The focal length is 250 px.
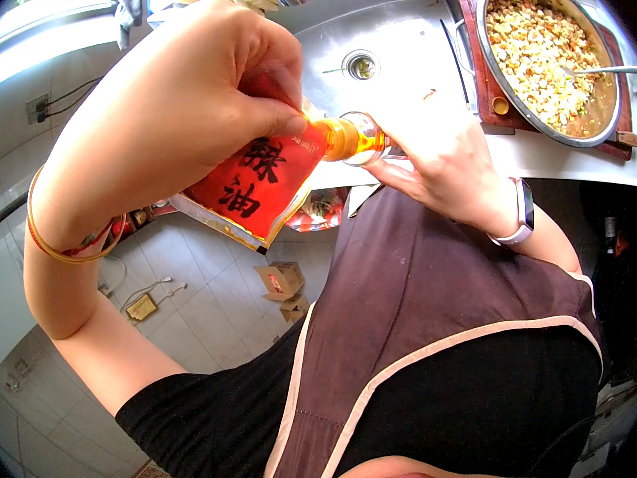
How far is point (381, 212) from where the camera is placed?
328mm

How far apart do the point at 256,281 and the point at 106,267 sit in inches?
45.72

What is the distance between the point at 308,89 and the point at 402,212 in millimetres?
535

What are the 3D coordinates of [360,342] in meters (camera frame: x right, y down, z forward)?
(0.036, 0.087, 0.194)

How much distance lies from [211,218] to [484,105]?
1.387 ft

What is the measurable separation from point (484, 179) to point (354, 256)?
175 mm

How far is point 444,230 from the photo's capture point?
0.744ft

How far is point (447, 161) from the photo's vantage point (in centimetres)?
13.5

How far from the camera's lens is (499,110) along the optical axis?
27.2cm

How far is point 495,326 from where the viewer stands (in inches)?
5.68

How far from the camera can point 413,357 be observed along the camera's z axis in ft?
0.52

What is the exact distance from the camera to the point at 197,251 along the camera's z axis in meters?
1.46

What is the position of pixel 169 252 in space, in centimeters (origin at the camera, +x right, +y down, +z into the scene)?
(-88.4, 8.1, 126.3)

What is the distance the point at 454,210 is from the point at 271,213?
0.13m

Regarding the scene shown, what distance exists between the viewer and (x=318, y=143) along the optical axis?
0.473 feet

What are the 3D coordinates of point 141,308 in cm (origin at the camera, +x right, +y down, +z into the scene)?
(-96.4, 39.0, 105.2)

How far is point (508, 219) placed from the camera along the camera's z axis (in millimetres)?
155

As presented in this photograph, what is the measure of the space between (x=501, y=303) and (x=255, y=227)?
19.5cm
